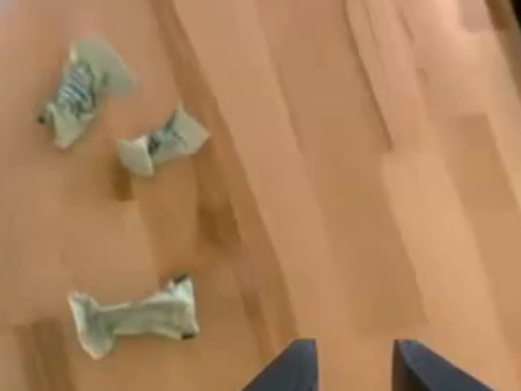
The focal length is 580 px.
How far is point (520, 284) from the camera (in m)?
0.339
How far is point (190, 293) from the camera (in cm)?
25.9
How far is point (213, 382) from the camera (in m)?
0.262
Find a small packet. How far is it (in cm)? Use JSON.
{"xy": [159, 316], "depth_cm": 25.5}
